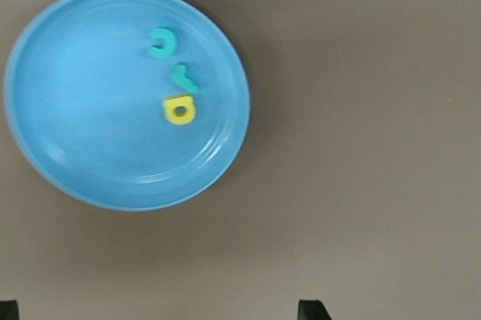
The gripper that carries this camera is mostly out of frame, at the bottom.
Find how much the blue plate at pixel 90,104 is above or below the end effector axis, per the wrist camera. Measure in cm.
For the arm to point straight at the blue plate at pixel 90,104, its up/down shift in the gripper's own frame is 6.5cm up.
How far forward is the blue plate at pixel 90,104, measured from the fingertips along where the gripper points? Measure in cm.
Ignoring sideways offset, the blue plate at pixel 90,104 is ahead of the fingertips along the tool axis by 24.8cm.
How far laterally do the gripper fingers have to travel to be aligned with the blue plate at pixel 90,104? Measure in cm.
Measured left/right from the fingertips, the blue plate at pixel 90,104 sits 7.6cm to the left.
